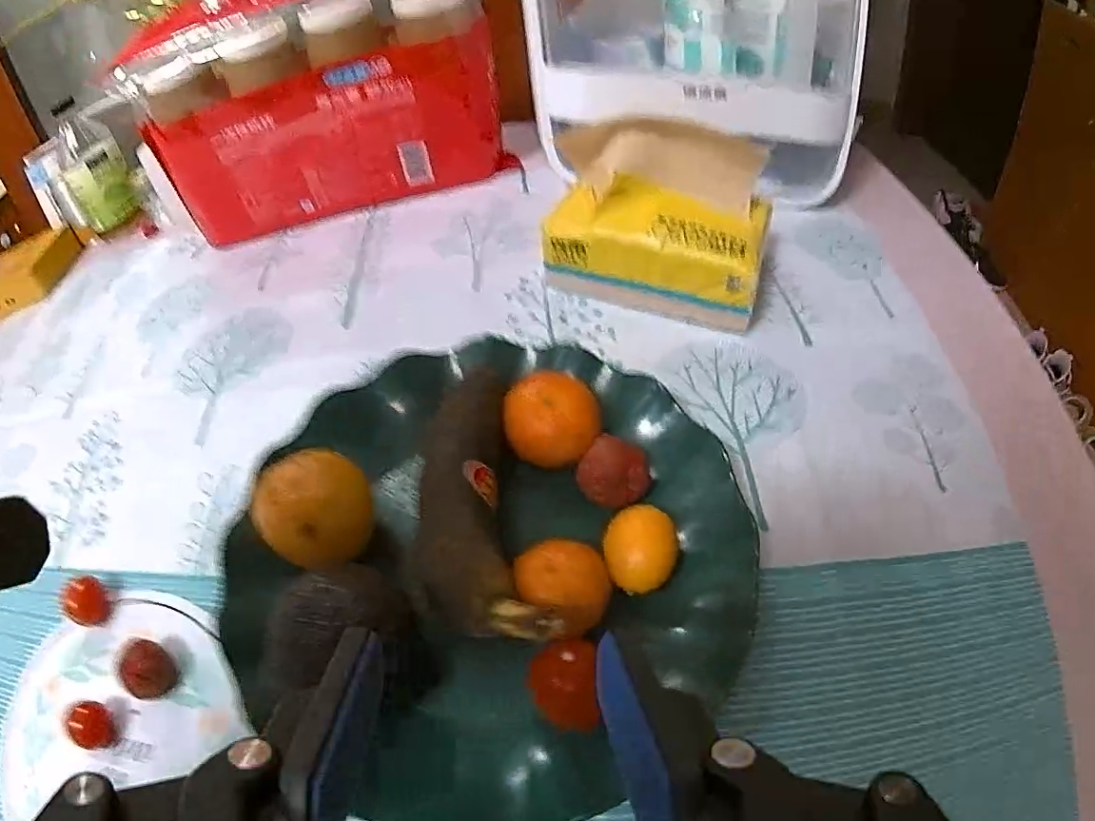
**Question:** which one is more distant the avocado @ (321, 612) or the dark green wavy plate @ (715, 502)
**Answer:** The dark green wavy plate.

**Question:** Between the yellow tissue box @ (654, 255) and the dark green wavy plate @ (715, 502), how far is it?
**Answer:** 15.5cm.

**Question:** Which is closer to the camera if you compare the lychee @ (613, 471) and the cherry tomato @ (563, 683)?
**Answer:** The cherry tomato.

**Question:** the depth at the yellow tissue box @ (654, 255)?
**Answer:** 30.4cm.

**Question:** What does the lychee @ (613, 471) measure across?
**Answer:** 3.3cm.

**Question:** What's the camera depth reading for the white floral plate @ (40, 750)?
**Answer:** 23.1cm.

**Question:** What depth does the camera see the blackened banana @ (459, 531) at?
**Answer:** 22.6cm.

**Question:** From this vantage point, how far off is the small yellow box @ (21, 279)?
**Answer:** 48.1cm.

